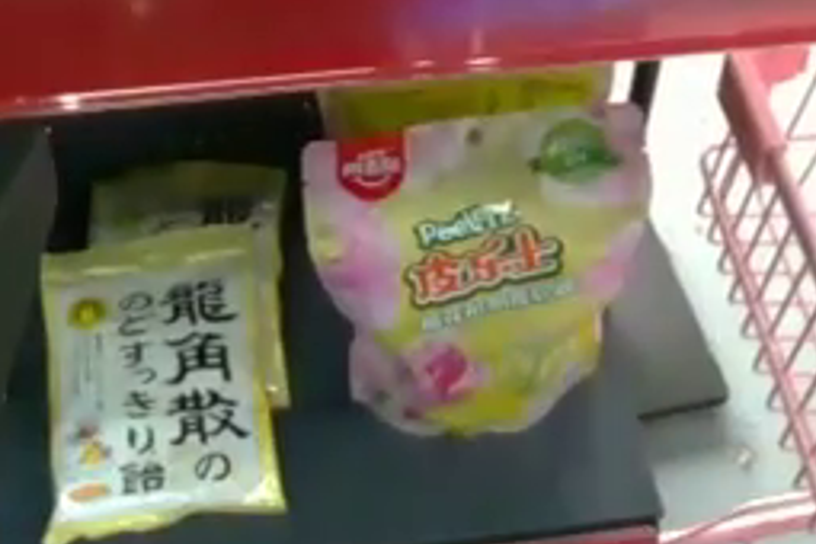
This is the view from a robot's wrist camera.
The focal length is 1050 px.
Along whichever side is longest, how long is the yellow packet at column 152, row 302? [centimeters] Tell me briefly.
close to 17.3 cm

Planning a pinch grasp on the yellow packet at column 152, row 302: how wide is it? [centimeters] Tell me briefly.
Best guess: 12.1 cm.

